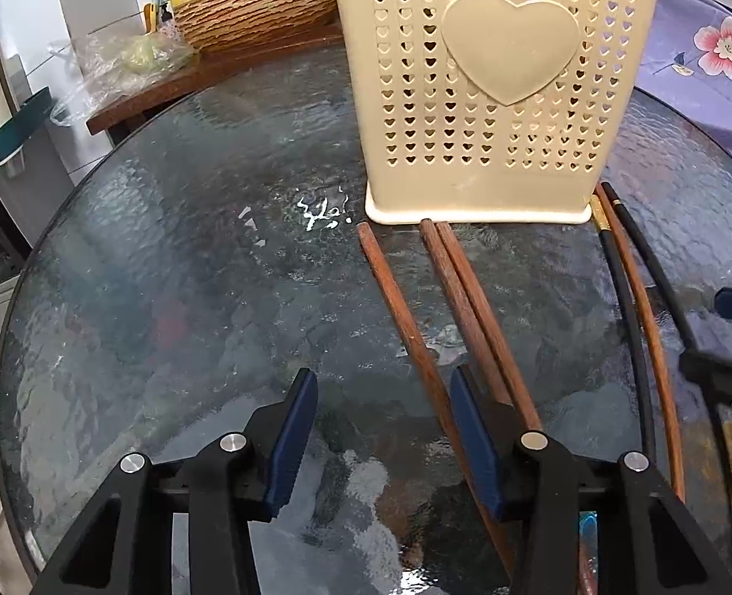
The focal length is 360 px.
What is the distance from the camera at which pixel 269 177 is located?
0.779 feet

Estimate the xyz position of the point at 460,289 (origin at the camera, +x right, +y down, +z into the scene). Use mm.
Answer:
(42, -3, 153)

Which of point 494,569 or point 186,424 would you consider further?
point 186,424

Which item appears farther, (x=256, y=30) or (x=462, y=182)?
(x=256, y=30)

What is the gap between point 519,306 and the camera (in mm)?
151

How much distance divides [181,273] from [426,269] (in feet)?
0.454

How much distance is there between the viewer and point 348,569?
9.6cm

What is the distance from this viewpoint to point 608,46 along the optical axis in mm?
92

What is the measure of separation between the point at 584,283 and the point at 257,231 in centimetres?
18.3

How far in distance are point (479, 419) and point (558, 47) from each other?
139 millimetres

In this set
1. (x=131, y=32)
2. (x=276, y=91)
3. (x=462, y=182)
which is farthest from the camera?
(x=131, y=32)

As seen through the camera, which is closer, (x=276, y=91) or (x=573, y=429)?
(x=573, y=429)

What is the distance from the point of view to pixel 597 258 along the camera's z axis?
162 mm

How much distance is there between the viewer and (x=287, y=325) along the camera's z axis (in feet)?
0.525

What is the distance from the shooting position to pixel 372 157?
160 millimetres

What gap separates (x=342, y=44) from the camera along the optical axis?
0.474 meters

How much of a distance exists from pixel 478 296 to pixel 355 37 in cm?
11.9

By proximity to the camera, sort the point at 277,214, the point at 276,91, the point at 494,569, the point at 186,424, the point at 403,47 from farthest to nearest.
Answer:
the point at 276,91 → the point at 277,214 → the point at 186,424 → the point at 403,47 → the point at 494,569

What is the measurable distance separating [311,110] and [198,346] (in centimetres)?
25.1

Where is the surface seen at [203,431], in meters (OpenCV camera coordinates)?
(-0.069, 0.057, 0.132)

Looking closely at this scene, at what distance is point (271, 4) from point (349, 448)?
69.5cm

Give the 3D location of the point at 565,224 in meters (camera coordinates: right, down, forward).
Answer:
(0.114, -0.041, 0.178)

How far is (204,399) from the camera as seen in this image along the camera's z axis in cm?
14.1
